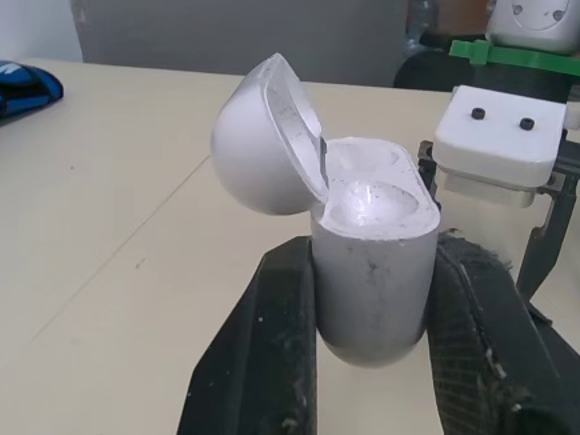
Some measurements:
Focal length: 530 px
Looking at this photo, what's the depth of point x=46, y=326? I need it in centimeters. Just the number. 30
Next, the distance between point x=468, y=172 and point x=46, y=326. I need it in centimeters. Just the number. 24
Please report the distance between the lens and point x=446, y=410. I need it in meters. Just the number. 0.08
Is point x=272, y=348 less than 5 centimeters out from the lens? no
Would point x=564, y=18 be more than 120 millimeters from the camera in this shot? yes
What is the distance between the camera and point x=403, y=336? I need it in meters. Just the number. 0.08
